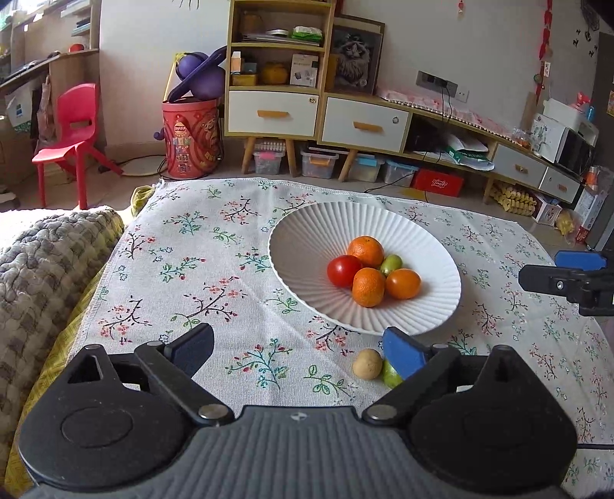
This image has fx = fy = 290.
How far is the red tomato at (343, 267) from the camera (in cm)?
29.9
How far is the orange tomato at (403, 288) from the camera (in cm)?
29.0
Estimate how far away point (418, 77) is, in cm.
114.3
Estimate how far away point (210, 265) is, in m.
0.31
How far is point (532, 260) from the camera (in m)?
0.42
